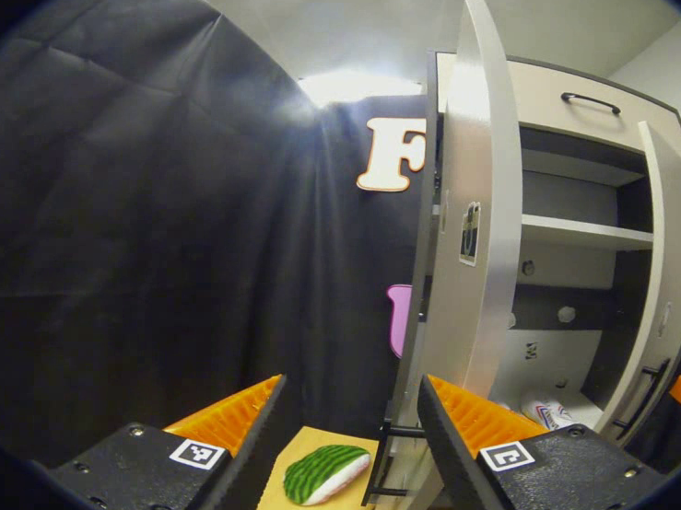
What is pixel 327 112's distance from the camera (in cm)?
99.9

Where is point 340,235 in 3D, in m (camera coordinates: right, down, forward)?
(0.000, -0.074, 0.964)

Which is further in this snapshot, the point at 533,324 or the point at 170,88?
the point at 533,324

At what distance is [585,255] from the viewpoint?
508 millimetres

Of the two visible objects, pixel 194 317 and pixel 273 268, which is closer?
pixel 194 317

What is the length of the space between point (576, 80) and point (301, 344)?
3.587 feet

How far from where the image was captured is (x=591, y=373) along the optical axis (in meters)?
0.484

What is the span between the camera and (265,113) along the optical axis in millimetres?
671

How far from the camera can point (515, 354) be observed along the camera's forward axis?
55.5cm

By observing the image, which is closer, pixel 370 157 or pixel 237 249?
pixel 237 249

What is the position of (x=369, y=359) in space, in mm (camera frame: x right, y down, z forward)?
(91, 395, 920)

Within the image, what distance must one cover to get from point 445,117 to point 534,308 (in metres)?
0.503

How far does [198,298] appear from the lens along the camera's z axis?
53.2 centimetres

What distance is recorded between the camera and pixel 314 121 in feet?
3.131

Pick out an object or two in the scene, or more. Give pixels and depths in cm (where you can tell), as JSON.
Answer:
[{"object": "white shoe", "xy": [550, 412]}, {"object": "shoe cabinet", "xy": [570, 112], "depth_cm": 27.3}, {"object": "shelf", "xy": [580, 233], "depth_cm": 32.2}]

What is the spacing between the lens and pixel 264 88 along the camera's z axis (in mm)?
633

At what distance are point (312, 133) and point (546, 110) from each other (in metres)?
0.813

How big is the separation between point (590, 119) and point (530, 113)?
0.353 ft
